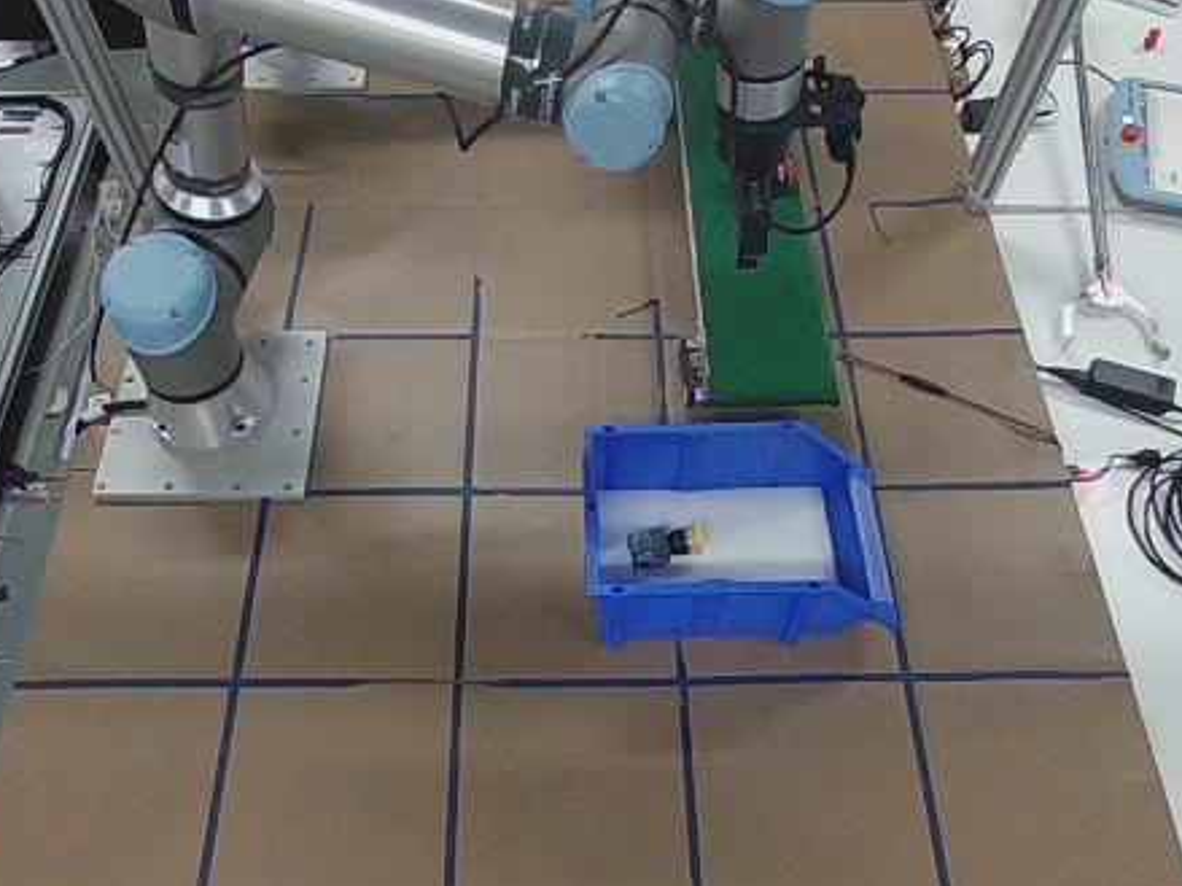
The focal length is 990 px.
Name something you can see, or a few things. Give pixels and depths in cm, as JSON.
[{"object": "yellow mushroom push button", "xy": [650, 548], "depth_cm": 107.9}, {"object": "teach pendant tablet", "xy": [1169, 149], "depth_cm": 152.2}, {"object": "green conveyor belt", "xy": [766, 329], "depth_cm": 121.2}, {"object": "red black wire pair", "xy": [916, 383], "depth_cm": 125.1}, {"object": "black power adapter", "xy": [1110, 381], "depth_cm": 132.7}]
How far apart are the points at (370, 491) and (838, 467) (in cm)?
54.3
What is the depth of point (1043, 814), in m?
0.98
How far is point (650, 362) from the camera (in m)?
1.27
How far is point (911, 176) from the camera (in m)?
1.44
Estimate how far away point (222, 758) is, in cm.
102.6
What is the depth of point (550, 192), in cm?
142.9
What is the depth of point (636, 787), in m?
1.00
